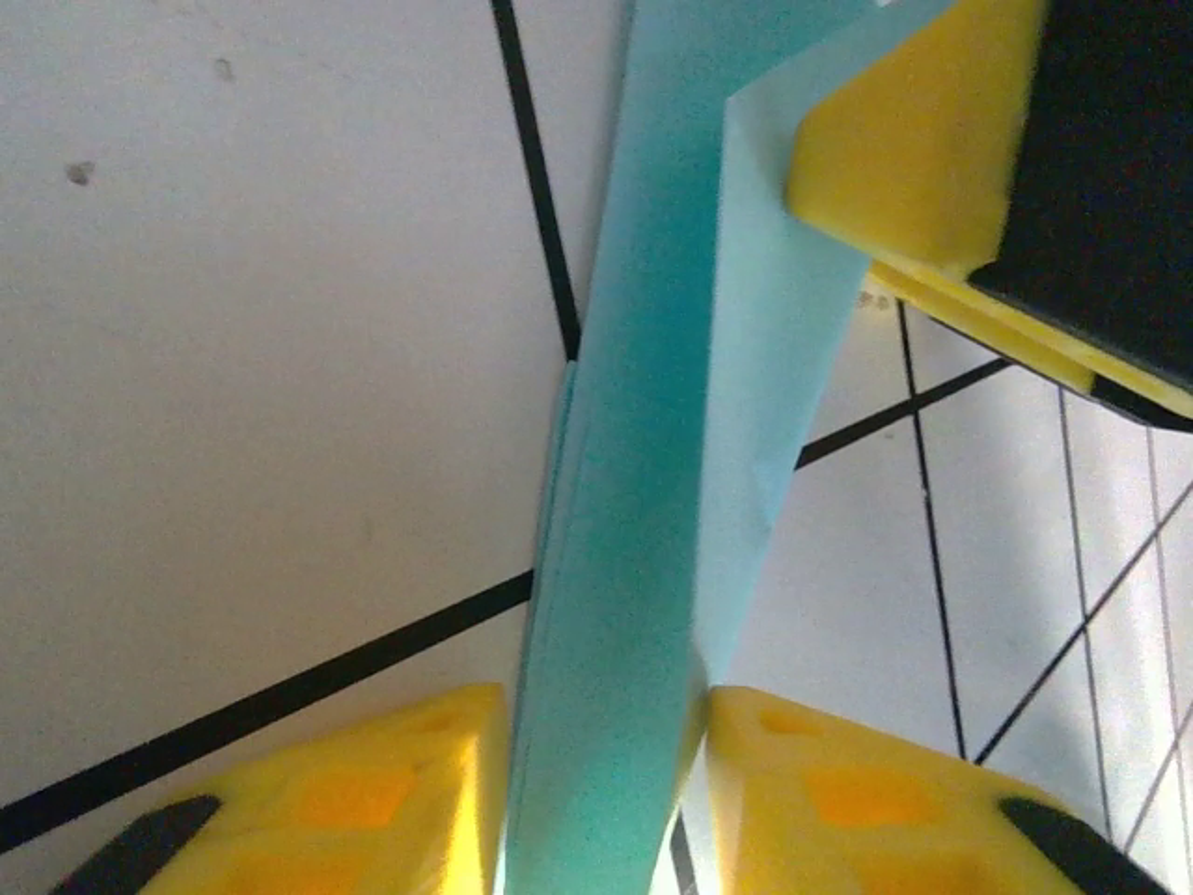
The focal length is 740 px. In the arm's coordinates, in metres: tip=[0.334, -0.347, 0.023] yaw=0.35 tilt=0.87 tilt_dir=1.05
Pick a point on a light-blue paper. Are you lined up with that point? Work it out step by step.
Light-blue paper: at (718, 299)
Going straight down, the gripper lands at: (546, 700)
Gap right in the picture ≈ 0.028 m
Gap up in the picture ≈ 0.059 m
Picture right, in the arm's axes = (cos(yaw), sin(yaw)) = (cos(0.35), sin(0.35)) = (0.939, 0.343)
Picture up, in the arm's axes = (-sin(yaw), cos(yaw)) = (-0.343, 0.939)
Move = gap right × picture right + gap up × picture up = 0.028 × (0.939, 0.343) + 0.059 × (-0.343, 0.939) = (0.006, 0.065) m
New position = tip + move = (0.334, -0.347) + (0.006, 0.065) = (0.340, -0.282) m
Length of the move = √(0.006² + 0.065²) = 0.065 m
Lined up (within 0.02 m)? 0.065 ≥ 0.02, so no
